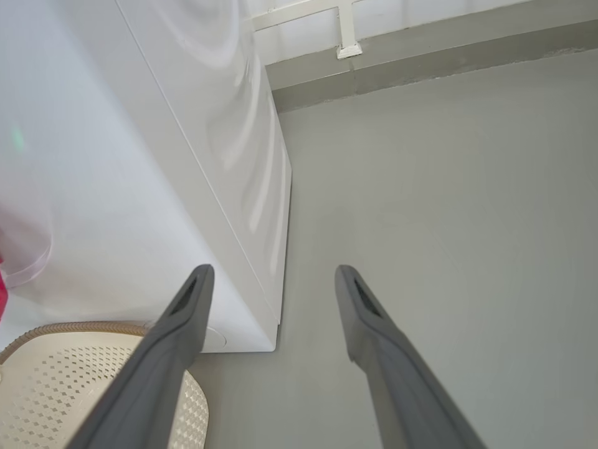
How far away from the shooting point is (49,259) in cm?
27.2

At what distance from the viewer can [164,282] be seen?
29.4 cm

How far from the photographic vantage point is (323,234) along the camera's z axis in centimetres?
59.2

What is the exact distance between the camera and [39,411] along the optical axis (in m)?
0.376

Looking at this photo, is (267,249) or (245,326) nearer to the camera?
(245,326)

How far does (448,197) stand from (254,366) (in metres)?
0.454

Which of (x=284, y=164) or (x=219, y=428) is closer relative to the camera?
(x=219, y=428)

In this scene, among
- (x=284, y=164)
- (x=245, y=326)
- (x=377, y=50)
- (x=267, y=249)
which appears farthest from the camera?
(x=377, y=50)

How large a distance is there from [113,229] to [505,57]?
1051 millimetres

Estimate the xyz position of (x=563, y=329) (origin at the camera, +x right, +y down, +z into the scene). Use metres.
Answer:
(0.327, 0.131, 0.396)

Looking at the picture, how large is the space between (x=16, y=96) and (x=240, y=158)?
0.229 meters

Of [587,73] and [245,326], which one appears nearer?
[245,326]

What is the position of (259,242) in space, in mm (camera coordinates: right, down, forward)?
(-54, 24, 402)

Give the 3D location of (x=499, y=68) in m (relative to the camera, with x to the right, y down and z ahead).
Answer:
(0.533, -0.416, 0.898)

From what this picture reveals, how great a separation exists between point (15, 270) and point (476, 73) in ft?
3.587

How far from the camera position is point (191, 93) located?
0.261 metres

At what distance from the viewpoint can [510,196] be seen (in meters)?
0.568

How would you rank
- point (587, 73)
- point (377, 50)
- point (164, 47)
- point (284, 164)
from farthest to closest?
1. point (377, 50)
2. point (587, 73)
3. point (284, 164)
4. point (164, 47)

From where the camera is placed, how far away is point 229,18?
1.320 feet

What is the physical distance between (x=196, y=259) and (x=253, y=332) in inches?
5.92

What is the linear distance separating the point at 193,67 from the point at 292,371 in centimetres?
38.4

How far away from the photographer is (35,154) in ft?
0.623

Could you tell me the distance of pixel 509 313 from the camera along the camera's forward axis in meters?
0.424
